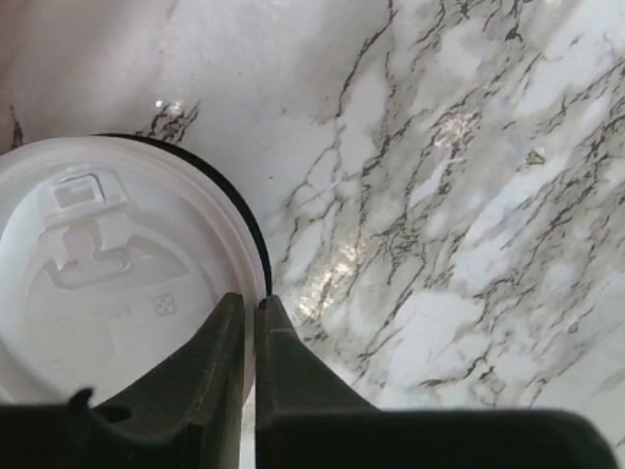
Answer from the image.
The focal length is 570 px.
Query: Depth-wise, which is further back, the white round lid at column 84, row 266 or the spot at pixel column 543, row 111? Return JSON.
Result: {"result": "spot at pixel column 543, row 111"}
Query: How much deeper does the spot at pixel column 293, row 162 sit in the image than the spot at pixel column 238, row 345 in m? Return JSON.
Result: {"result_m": 0.086}
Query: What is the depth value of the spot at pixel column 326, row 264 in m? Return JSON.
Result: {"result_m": 0.202}
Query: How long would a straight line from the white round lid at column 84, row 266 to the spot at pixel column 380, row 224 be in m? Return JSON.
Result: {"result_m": 0.100}
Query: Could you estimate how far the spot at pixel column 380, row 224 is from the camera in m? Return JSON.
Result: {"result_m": 0.201}
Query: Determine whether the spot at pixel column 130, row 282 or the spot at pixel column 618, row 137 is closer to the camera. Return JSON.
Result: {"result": "spot at pixel column 130, row 282"}
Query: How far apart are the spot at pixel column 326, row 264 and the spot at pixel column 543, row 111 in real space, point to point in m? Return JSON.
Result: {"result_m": 0.091}
